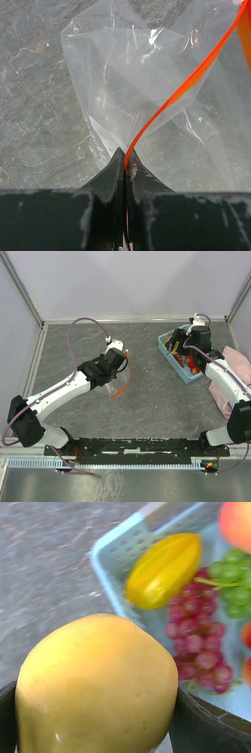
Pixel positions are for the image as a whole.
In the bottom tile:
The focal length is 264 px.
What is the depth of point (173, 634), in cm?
27.9
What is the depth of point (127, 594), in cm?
29.6
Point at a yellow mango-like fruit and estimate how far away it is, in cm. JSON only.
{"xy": [97, 702], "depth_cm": 10.2}
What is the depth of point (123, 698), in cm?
10.4
